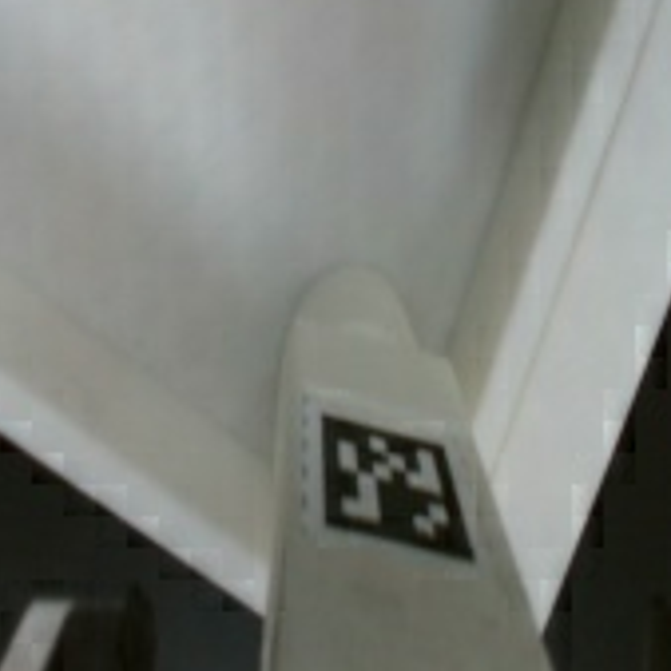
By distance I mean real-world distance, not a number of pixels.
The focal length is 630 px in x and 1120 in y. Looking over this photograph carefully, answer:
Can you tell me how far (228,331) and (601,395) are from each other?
0.082 metres

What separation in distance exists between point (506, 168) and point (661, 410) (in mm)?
55

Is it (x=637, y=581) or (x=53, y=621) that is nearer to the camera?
(x=53, y=621)

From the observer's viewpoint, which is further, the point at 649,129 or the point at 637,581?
the point at 637,581

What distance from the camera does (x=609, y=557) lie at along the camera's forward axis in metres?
0.163

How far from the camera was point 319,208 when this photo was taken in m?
0.142

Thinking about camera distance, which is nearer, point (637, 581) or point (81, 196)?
point (81, 196)

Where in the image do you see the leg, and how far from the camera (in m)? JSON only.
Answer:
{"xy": [391, 518], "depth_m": 0.083}

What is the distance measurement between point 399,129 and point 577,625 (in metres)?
0.090

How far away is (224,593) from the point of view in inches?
6.28

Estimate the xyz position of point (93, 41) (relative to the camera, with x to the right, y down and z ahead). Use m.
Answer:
(-0.051, -0.035, 0.134)

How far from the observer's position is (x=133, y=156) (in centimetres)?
13.9

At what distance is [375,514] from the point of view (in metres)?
0.083

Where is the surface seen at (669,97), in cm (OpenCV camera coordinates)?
(6.2, -2.5, 11.5)

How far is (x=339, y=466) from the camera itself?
0.088 meters

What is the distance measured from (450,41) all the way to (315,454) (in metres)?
0.072

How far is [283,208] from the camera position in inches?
5.59

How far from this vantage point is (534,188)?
0.414 ft
